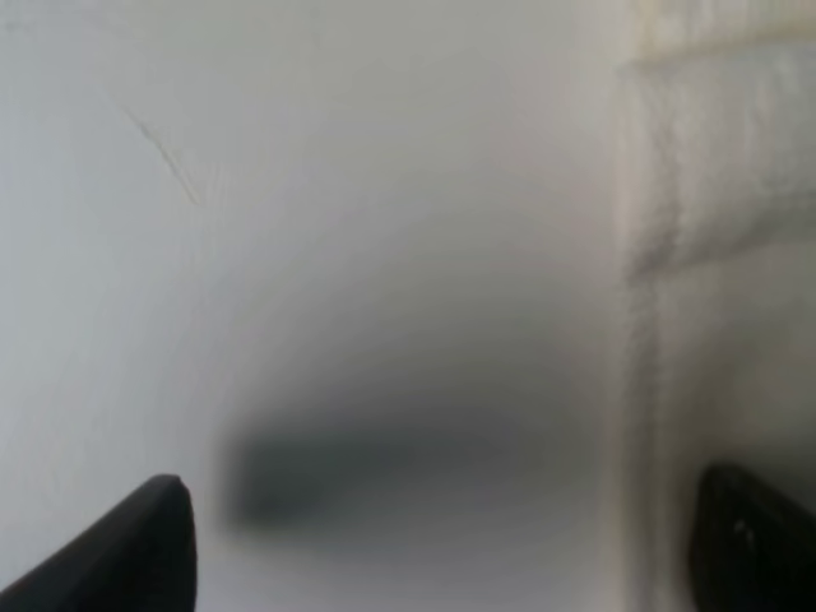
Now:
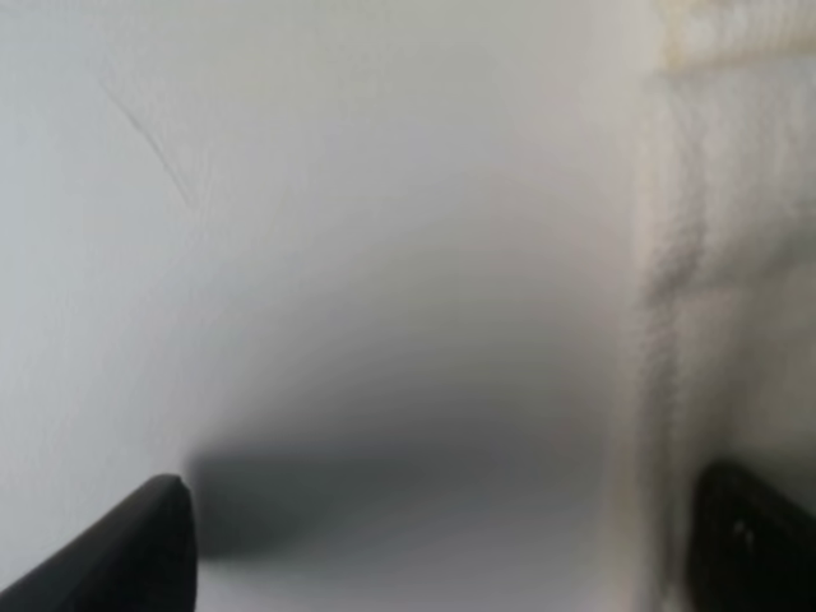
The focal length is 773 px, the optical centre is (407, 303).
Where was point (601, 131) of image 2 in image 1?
[577, 121]
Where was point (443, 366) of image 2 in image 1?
[436, 351]
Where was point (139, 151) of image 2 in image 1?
[144, 154]
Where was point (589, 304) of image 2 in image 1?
[573, 286]
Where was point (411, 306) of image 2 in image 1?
[403, 294]
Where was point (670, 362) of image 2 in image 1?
[653, 341]
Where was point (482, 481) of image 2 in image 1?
[478, 463]
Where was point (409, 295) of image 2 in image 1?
[401, 283]
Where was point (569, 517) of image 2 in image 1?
[563, 496]
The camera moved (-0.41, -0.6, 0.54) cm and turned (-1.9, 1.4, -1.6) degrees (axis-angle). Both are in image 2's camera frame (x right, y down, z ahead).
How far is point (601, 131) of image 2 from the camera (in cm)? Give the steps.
Match in image 1: (577, 121)
Lens distortion: small
Corrected for the turn = (577, 121) rotated by (1.9, -1.4, 1.6) degrees = (564, 99)
Disparity in x = 564 - 601 = -37 px
Pixels from centre = 564 - 407 = 157 px
Depth = (focal length * move right - pixels from centre * move ahead) / disparity = (773 * (-0.41) - 157 * 0.54) / (-37) = (-316.93 - 84.78) / (-37) = -401.71 / (-37) = 10.9 cm
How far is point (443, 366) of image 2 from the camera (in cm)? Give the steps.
Match in image 1: (436, 351)
Lens distortion: small
Corrected for the turn = (436, 351) rotated by (1.9, -1.4, 1.6) degrees = (416, 326)
Disparity in y = 326 - 366 = -40 px
Pixels from centre = 326 - 303 = 23 px
Depth = (focal length * move down - pixels from centre * move ahead) / disparity = (773 * (-0.6) - 23 * 0.54) / (-40) = (-463.8 - 12.42) / (-40) = -476.22 / (-40) = 11.9 cm
